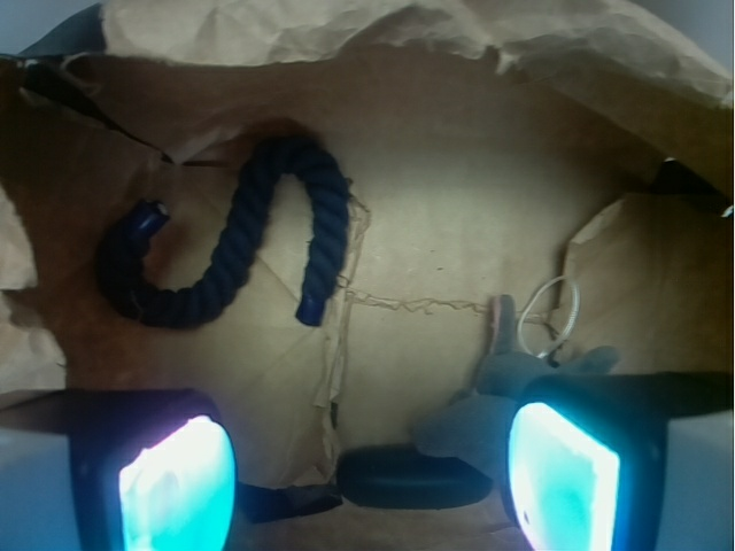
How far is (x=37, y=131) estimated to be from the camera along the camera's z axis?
10.6 centimetres

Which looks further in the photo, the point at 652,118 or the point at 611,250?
the point at 611,250

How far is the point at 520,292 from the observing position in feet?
0.584

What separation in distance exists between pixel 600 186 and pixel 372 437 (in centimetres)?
15.9

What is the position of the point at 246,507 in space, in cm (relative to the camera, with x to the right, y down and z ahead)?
(-4.8, 10.7, 17.3)

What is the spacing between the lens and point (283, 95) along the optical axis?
147mm

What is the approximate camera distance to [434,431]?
0.154 metres

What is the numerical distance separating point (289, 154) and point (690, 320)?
7.69 inches

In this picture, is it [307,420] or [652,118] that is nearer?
[652,118]

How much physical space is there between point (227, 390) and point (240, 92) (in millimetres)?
130

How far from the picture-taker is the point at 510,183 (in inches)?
6.92

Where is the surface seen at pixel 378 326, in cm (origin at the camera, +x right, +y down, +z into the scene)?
(1.4, 2.1, 18.0)

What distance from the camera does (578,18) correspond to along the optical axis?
3.22 inches

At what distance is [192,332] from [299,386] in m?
0.057

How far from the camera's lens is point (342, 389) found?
17.8cm

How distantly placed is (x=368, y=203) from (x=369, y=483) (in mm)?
126

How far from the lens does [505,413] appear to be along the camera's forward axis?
143 millimetres

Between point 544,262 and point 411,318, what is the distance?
6.9cm

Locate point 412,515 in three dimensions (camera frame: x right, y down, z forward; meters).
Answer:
(0.029, 0.108, 0.170)

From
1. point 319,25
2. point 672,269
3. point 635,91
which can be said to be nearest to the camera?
point 319,25

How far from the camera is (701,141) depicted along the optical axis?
10.3 centimetres

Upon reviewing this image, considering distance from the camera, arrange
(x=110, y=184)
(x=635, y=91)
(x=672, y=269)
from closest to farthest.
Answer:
(x=635, y=91) → (x=110, y=184) → (x=672, y=269)

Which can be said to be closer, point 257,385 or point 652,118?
point 652,118
